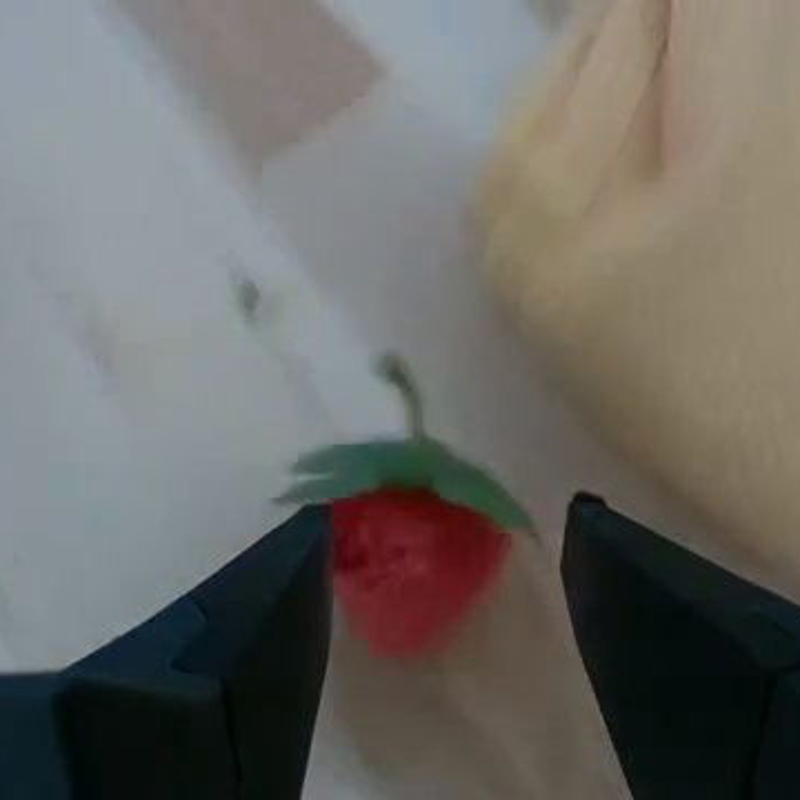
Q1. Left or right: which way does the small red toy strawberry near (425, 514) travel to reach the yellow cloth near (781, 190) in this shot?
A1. Right.

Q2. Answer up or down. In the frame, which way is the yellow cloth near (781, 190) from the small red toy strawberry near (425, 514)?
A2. Up.

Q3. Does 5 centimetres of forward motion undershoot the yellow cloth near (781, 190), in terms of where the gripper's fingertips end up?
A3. Nope.

